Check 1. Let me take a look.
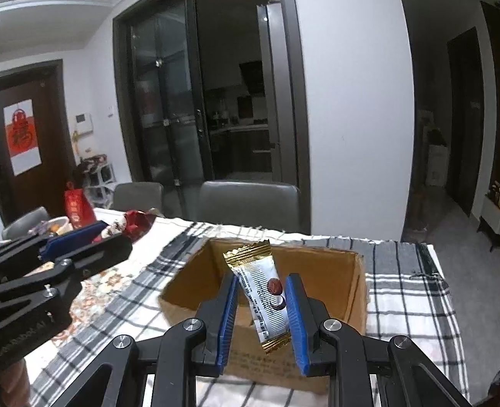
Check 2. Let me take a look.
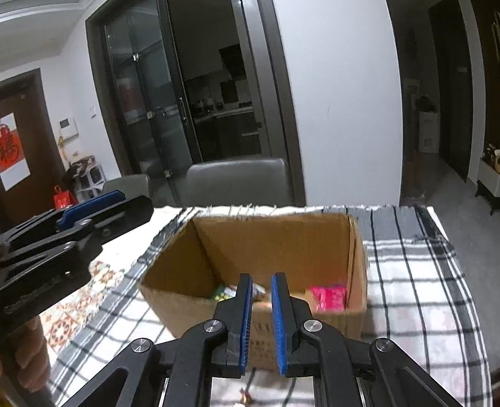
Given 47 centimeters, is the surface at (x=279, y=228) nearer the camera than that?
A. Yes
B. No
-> A
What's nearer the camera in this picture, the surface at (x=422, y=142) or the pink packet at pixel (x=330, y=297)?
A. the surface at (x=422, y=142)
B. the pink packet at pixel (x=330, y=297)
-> B
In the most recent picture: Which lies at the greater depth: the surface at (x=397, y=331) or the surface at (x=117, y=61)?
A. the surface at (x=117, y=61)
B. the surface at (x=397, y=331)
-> A
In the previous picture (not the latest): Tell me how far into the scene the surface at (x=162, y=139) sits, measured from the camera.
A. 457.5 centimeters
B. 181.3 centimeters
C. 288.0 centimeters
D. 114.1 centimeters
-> B
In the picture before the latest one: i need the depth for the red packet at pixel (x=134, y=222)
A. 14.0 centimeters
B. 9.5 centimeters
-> A
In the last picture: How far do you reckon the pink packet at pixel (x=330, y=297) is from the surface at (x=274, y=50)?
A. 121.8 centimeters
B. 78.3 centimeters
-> A
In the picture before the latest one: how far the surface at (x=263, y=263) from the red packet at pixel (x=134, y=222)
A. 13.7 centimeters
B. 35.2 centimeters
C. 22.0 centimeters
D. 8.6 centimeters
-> D
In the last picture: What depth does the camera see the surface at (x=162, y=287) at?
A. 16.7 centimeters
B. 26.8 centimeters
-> B
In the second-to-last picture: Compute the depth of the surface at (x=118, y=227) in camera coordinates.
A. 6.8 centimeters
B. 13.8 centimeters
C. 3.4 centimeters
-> B
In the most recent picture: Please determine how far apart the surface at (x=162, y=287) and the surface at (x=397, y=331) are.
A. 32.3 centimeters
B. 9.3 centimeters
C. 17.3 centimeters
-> A
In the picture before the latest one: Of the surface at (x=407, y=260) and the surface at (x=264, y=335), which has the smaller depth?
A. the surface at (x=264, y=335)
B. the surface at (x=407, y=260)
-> A
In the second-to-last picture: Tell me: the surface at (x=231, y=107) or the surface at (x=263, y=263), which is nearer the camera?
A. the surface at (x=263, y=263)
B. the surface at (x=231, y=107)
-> A
